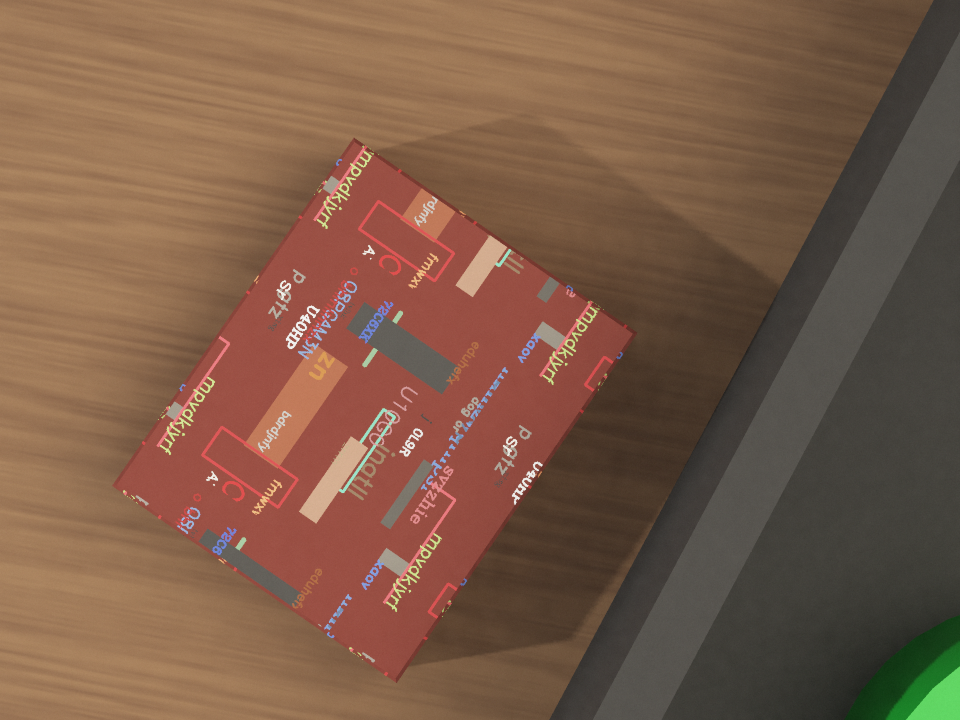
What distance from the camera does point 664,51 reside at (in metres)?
0.477

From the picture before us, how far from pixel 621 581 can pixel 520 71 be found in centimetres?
11.8

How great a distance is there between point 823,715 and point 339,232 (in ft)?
0.503

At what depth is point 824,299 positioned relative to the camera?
0.400 metres

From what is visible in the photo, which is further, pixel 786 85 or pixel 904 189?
pixel 786 85

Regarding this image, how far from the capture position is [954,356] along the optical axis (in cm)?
47.2

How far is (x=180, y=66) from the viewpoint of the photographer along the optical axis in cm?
47.7

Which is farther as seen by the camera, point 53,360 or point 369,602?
point 53,360

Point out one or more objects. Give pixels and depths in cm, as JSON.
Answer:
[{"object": "box", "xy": [375, 410], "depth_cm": 44.6}]

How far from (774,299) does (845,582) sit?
0.066m

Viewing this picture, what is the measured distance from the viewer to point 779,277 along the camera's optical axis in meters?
0.475

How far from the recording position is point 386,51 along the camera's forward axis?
0.477 metres

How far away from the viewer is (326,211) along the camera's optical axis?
0.447 m

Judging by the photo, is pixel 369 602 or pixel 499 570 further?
pixel 499 570

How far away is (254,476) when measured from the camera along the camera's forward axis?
17.53 inches

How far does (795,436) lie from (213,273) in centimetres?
14.7

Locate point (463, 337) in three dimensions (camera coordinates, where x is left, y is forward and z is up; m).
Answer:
(0.004, 0.446, 0.005)

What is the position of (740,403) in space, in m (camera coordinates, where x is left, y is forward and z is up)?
(-0.054, 0.433, -0.009)
